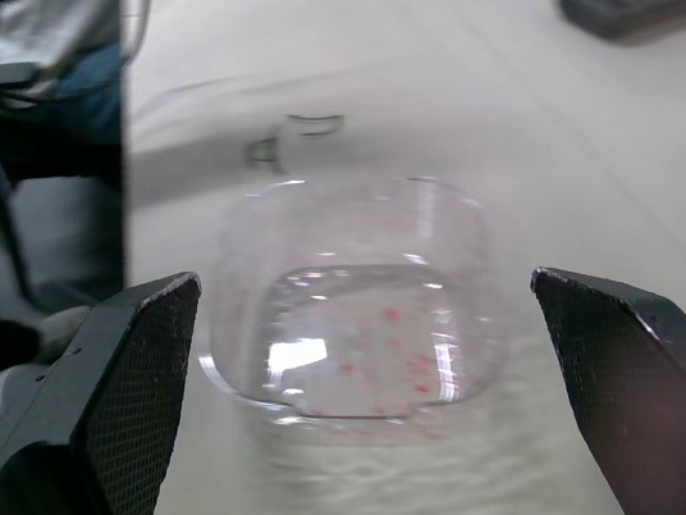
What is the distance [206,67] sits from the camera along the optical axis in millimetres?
532

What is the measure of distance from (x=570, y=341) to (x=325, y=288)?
0.267m

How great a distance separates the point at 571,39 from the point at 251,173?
371 mm

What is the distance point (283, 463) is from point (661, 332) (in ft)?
0.807

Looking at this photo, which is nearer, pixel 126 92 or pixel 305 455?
pixel 305 455

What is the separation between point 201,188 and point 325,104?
14.8 centimetres

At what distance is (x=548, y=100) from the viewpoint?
467mm

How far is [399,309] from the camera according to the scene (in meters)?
0.341

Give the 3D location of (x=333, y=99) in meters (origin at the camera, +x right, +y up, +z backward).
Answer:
(-0.010, 0.153, -0.486)

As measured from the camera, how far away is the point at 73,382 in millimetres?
60

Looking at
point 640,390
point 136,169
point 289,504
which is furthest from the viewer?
point 136,169

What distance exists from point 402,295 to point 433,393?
0.071m

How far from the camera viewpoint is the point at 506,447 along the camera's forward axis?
0.915 feet

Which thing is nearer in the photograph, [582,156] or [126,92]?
[582,156]

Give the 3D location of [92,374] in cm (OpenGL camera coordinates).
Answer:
(-3.1, -1.4, -6.1)

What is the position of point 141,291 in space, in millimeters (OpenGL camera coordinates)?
(-34, -6, -83)

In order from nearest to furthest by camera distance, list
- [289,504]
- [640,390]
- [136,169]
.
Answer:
[640,390], [289,504], [136,169]

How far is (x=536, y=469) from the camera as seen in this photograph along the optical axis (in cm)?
27.2

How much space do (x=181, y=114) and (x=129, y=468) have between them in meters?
0.475

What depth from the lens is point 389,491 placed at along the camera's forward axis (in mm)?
269

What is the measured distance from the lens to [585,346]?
86 mm

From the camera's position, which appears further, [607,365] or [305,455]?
[305,455]

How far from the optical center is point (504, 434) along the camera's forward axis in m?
0.283
